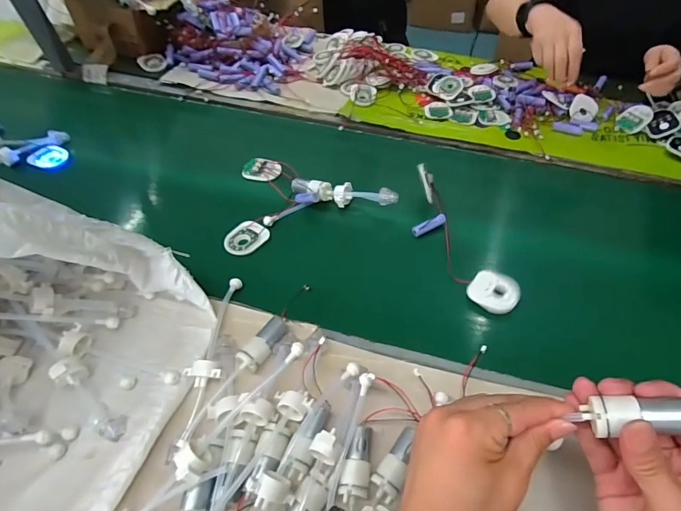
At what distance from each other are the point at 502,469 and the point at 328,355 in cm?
22.8

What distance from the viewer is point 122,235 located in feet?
1.472

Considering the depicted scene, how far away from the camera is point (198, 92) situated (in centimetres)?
83.7

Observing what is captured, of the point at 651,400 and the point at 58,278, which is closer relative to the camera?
the point at 651,400

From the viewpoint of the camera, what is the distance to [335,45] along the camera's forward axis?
92.5 cm

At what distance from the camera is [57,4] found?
0.933 m

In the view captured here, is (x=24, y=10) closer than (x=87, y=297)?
No

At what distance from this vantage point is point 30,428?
0.406 meters

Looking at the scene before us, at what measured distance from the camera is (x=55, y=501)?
15.33 inches

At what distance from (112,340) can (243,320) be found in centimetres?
15.3

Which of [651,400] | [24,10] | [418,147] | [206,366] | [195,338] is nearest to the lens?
[651,400]

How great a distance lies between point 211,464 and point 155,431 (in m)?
0.076

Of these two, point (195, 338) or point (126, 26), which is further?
point (126, 26)

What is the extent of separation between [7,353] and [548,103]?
0.888m

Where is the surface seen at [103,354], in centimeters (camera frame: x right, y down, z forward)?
(-26.1, 11.0, 48.4)

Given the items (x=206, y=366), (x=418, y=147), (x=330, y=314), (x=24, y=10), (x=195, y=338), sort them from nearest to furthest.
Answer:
1. (x=206, y=366)
2. (x=195, y=338)
3. (x=330, y=314)
4. (x=418, y=147)
5. (x=24, y=10)

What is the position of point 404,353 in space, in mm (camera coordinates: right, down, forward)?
(72, 109, 442)

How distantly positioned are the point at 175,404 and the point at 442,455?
28.7 cm

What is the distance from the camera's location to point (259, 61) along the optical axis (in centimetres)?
88.5

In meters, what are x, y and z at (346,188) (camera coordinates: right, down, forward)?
(0.013, -0.101, 0.607)

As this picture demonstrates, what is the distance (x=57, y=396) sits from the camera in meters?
0.445

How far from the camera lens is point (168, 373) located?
0.426 meters

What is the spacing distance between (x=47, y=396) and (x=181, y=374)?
0.142 m
